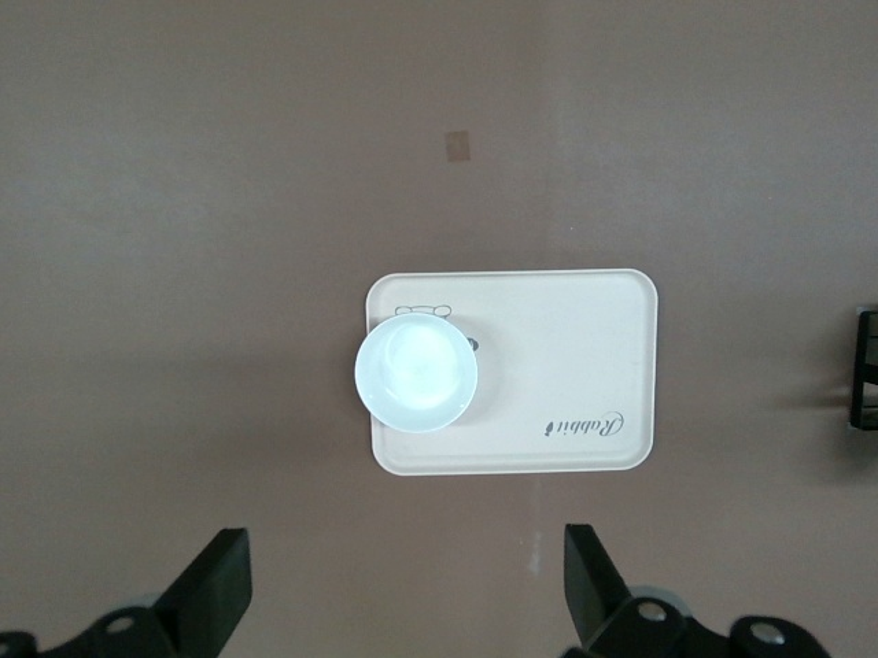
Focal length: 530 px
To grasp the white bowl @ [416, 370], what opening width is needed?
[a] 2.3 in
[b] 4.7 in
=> b
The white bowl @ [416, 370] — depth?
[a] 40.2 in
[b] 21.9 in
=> b
